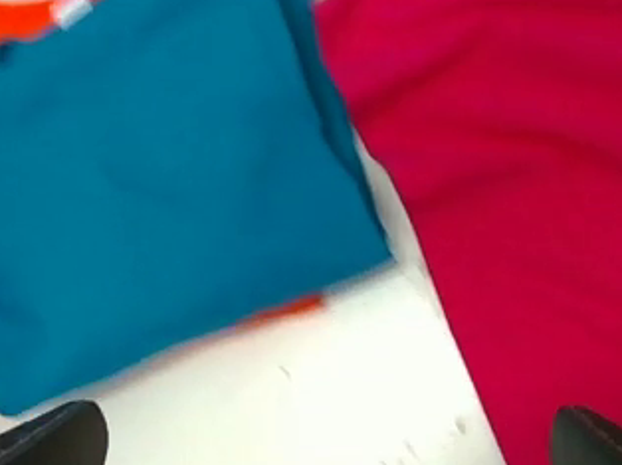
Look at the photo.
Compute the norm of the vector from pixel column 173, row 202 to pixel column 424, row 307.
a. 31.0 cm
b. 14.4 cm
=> b
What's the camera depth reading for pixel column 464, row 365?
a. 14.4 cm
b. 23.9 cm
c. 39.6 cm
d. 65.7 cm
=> c
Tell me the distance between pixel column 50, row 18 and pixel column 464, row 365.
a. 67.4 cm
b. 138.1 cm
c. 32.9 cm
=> c
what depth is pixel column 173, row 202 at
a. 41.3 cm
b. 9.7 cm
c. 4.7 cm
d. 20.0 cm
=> a
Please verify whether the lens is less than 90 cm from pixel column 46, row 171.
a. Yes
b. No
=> a
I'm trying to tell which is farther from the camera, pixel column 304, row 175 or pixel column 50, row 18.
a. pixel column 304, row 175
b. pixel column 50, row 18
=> b
